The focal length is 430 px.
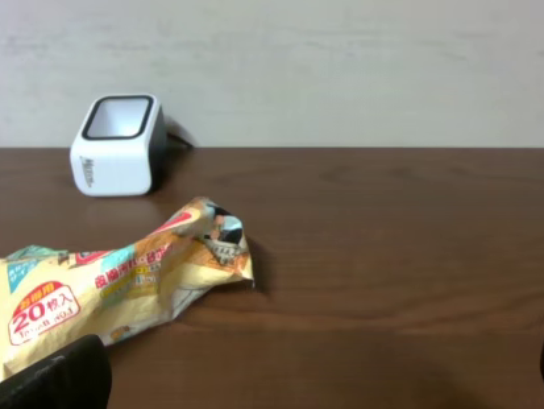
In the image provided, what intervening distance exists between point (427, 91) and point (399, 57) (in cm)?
6.0

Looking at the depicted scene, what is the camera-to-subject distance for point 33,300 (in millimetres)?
266

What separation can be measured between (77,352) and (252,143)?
540 millimetres

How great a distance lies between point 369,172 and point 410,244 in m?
0.156

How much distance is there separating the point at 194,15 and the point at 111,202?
24.7 centimetres

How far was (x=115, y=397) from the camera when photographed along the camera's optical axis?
28.2cm

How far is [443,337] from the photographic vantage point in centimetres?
29.7

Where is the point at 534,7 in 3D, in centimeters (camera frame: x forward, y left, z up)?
(48.8, -31.7, 23.9)

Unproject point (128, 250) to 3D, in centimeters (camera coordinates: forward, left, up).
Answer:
(30.3, 9.7, -3.1)

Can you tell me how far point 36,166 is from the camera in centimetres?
59.5

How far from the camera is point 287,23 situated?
52.8 cm

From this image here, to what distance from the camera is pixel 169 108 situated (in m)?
0.602

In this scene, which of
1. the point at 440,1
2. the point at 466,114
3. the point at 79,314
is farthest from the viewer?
the point at 466,114

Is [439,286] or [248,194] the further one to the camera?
[248,194]

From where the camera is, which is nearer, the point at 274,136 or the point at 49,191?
the point at 49,191

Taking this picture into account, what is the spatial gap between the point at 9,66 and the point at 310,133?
1.334 ft

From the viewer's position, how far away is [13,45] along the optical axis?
58.5cm

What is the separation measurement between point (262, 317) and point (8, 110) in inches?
20.29

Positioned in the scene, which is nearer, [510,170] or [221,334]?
[221,334]

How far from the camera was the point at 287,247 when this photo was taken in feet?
1.328

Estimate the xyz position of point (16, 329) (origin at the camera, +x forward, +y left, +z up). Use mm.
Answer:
(253, 143, -70)

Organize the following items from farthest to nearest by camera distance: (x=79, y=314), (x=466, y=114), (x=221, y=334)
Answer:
(x=466, y=114) → (x=221, y=334) → (x=79, y=314)

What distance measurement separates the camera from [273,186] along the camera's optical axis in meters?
0.511
